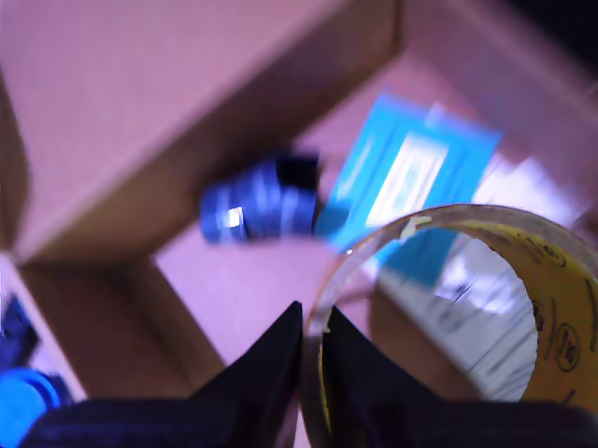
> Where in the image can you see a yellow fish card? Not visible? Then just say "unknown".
unknown
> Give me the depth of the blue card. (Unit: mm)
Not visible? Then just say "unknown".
218
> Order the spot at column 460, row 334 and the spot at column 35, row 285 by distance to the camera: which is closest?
spot at column 35, row 285
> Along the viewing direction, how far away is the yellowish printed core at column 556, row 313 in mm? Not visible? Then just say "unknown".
136
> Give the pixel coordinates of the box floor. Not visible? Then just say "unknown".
column 234, row 299
